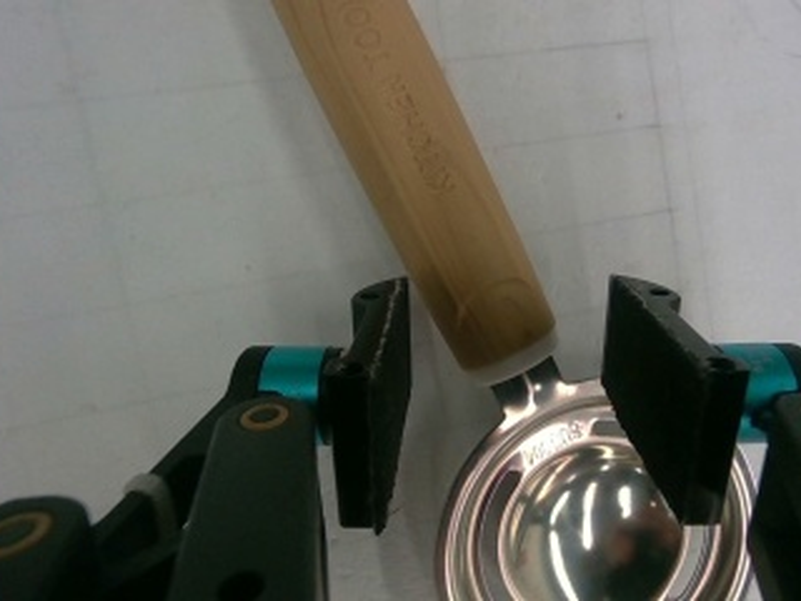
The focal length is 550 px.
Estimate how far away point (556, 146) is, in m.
0.12
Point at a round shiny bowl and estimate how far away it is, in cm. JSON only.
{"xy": [561, 529], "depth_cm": 9.9}
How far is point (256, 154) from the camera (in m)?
0.11
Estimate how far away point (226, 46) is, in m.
0.10
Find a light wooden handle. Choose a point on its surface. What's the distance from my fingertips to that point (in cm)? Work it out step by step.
Where the fingertips would meet: at (495, 331), depth ≈ 11.2 cm
Light wooden handle: at (374, 71), depth ≈ 9.4 cm
Forward = object depth − fingertip depth = 9.4 − 11.2 = -1.8 cm
Right of the fingertips ≈ -2.2 cm
Down from the fingertips ≈ -4.6 cm
Distance = √(forward² + right² + down²) = √((-1.8)² + (-2.2)² + (-4.6)²) = 5.4 cm
